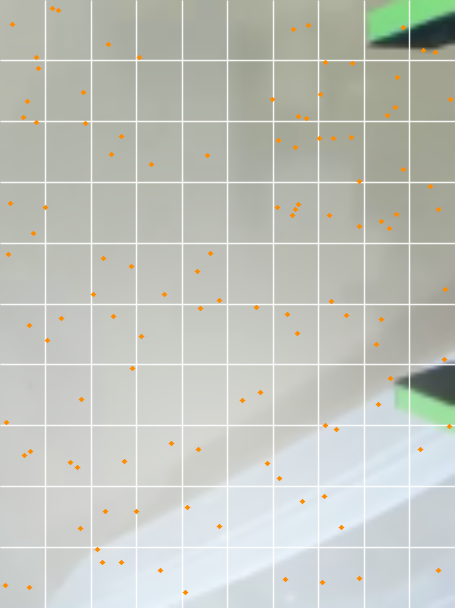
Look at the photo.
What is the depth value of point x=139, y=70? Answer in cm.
24.0 cm
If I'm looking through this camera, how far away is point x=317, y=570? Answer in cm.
30.2 cm
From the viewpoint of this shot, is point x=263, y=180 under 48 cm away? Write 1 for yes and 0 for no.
1
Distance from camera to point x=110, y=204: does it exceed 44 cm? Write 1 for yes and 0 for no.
0
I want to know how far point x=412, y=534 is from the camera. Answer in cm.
28.9 cm
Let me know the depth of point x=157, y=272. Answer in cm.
26.5 cm
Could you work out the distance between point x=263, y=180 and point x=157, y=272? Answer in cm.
6.4 cm
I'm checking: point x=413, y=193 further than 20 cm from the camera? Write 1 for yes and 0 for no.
1
